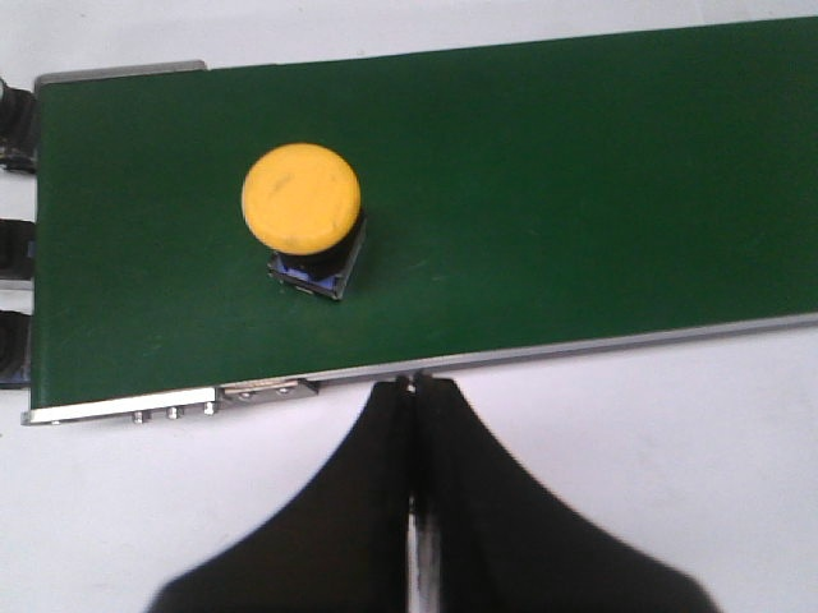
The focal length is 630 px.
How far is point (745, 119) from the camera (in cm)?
29.9
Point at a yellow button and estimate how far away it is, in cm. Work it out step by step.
Location: (302, 192)
Opposite edges: (242, 199), (359, 199)
Apparent size = 359 - 242 = 117 px
Physical size ≈ 4.1 cm
Distance = focal length · physical size / apparent size = 630 · 4.1 / 117 = 22.1 cm
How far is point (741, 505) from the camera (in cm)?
32.3
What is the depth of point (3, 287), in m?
0.33
